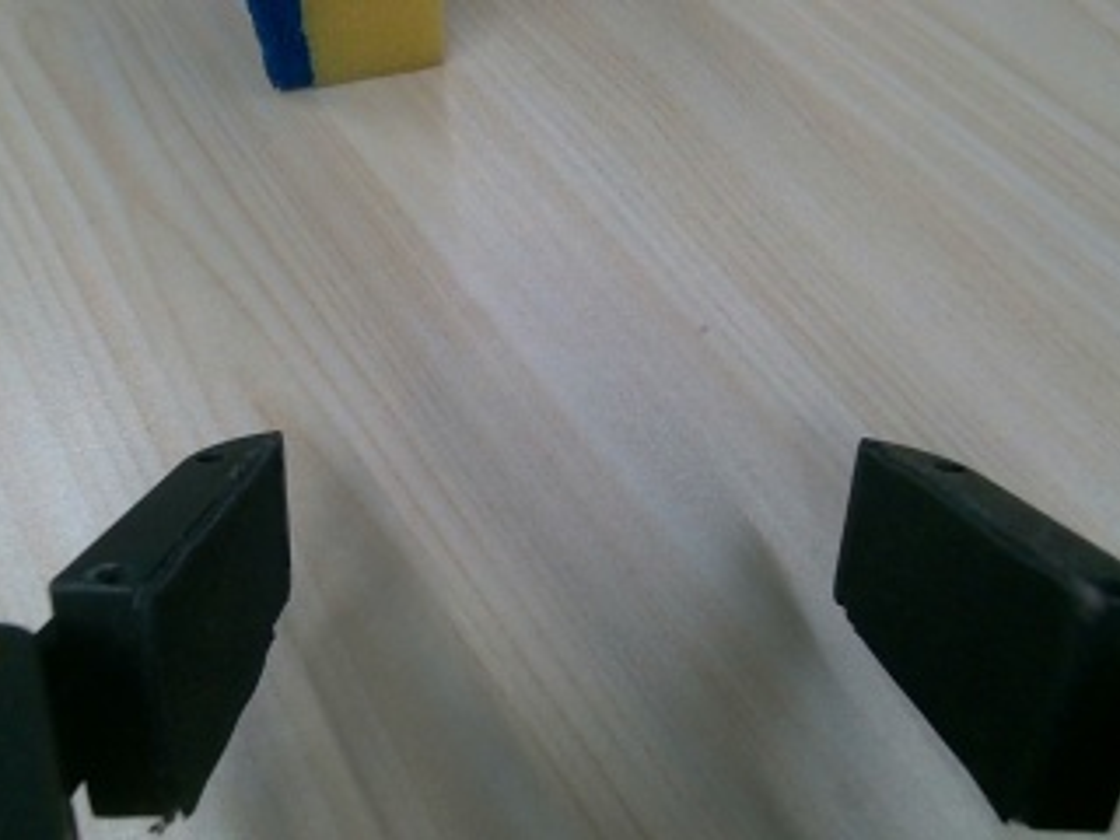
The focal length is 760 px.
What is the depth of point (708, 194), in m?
0.140
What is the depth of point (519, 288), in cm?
13.2
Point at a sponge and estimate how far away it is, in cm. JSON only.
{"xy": [334, 43], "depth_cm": 13.9}
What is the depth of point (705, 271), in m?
0.134
